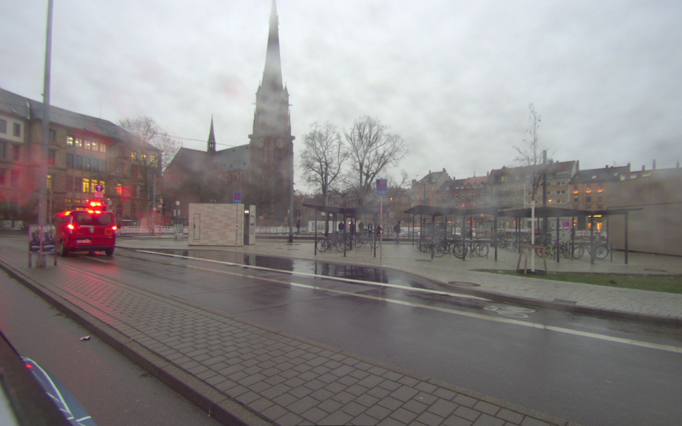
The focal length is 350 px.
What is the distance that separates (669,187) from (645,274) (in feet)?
33.0

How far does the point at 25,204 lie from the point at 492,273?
73036 mm

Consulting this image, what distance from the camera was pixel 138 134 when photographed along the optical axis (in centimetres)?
6231

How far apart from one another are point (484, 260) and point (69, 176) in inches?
3176

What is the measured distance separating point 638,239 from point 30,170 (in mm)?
85871

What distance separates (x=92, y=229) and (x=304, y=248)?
11.9m

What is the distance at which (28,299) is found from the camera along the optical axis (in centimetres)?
688

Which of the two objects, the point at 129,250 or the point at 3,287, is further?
the point at 129,250

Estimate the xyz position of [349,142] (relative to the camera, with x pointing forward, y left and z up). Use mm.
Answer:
(64475, -2503, 12264)

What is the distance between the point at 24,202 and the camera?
56.7 metres

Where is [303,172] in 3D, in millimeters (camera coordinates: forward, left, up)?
(62019, 5574, 6742)

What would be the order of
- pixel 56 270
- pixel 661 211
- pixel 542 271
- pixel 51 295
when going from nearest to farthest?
pixel 51 295 → pixel 56 270 → pixel 542 271 → pixel 661 211

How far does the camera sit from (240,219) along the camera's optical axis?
23.2m

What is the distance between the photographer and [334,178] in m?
66.9

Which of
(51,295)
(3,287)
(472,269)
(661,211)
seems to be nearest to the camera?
(51,295)

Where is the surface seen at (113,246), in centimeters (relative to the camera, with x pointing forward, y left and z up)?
(1598, 1002, -150)

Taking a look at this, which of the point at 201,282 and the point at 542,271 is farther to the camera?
the point at 201,282

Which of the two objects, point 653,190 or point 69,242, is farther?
point 653,190

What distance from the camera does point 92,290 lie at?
6.96 metres

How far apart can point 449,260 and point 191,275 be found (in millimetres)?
16331

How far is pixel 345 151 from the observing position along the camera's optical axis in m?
70.2

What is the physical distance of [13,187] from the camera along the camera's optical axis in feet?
205

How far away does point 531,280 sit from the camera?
1032cm
